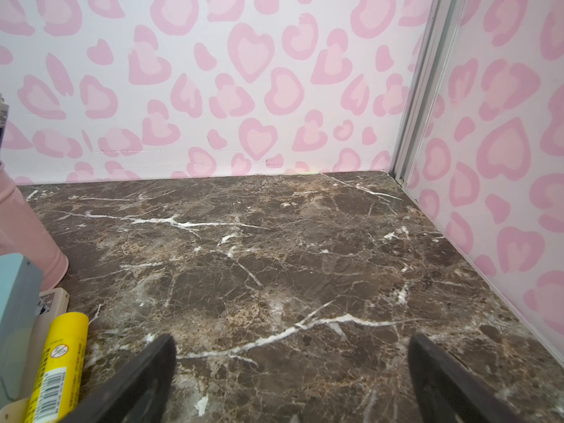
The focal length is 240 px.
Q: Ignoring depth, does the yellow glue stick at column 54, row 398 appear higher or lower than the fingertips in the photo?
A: lower
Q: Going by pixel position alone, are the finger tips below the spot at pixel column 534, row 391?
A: no
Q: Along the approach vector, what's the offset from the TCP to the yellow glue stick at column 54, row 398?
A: about 23 mm
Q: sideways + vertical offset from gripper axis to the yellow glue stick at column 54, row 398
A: 154 mm left / 82 mm down
